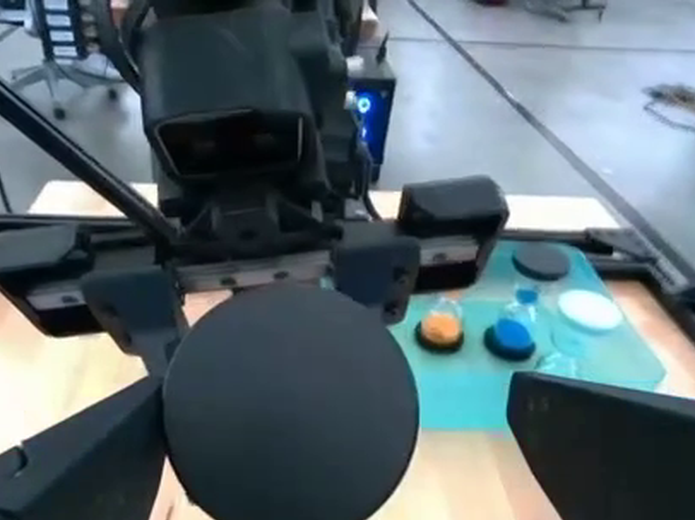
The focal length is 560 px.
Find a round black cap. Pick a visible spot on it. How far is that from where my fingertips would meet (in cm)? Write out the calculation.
Where the fingertips would meet: pixel (350, 399), depth ≈ 10.9 cm
Round black cap: pixel (291, 401), depth ≈ 9.7 cm
Ahead = object depth − fingertip depth = 9.7 − 10.9 = -1.2 cm
Right of the fingertips ≈ -1.1 cm
Down from the fingertips ≈ -0.2 cm
Total distance = √(ahead² + right² + down²) = √((-1.2)² + (-1.1)² + (-0.2)²) = 1.6 cm
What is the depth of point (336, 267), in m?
0.202
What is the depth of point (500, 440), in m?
0.440
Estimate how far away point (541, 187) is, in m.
2.684
